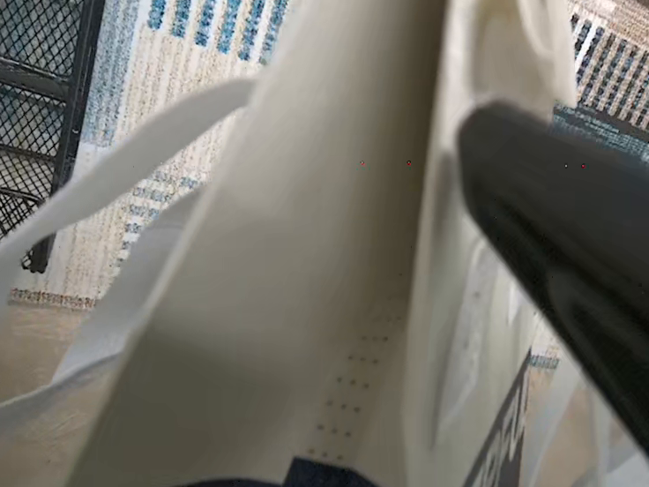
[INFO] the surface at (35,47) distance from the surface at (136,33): 5.8 cm.
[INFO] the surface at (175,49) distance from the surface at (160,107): 3.9 cm.
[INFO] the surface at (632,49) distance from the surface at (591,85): 4.7 cm.
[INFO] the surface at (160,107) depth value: 44.4 cm.
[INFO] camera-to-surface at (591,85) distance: 51.0 cm.
